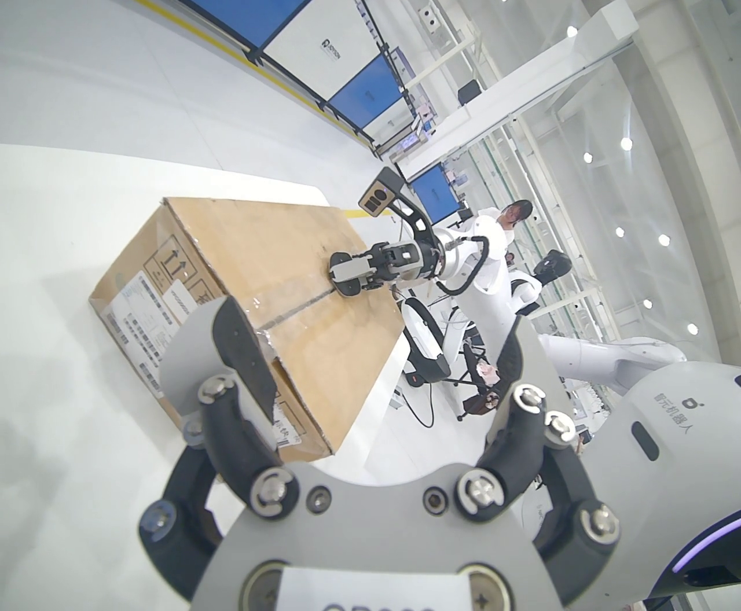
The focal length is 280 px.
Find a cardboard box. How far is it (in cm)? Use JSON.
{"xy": [197, 251], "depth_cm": 19.8}
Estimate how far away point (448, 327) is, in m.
2.192
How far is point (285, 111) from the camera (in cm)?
264.2
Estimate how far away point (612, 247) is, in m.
5.633
